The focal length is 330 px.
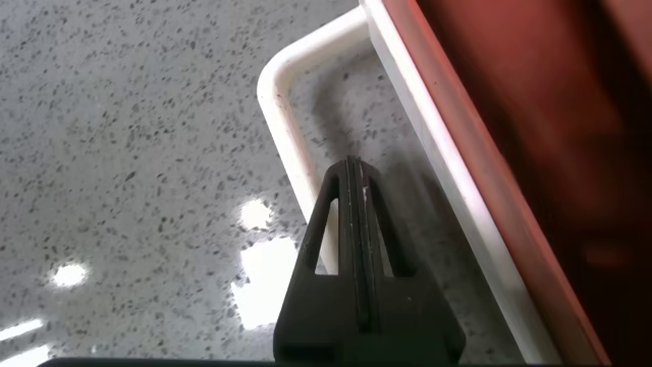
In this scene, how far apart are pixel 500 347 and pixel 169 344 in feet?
0.539

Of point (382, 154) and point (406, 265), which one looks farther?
point (382, 154)

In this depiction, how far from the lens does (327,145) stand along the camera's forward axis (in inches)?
6.44

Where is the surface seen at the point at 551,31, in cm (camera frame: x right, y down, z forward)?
(7.5, -5.1, 10.8)

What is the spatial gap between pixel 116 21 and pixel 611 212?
257mm

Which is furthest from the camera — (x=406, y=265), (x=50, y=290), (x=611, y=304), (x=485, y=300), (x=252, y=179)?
(x=50, y=290)

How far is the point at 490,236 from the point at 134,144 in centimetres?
18.7

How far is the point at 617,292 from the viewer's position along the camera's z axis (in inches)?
4.08

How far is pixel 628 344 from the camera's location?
0.103 metres

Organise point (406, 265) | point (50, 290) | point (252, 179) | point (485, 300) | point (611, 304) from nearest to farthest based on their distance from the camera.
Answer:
point (406, 265)
point (611, 304)
point (485, 300)
point (252, 179)
point (50, 290)

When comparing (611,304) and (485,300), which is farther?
(485,300)

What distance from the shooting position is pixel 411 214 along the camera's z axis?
0.154m

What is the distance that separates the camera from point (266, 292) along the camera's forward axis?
167mm

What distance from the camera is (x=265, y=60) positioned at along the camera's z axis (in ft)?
0.568

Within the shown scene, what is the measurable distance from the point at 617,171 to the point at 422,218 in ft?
0.233

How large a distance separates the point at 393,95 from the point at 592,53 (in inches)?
2.94

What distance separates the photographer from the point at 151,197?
0.604 feet

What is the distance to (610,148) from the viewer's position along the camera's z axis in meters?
0.106

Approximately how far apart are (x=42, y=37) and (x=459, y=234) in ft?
0.892

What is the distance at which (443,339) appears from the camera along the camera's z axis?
5.0cm

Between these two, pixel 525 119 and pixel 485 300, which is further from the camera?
pixel 485 300

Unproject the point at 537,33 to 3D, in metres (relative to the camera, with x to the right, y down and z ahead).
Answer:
(0.071, -0.051, 0.108)

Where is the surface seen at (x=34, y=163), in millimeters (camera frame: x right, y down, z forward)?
(-179, -14, 203)
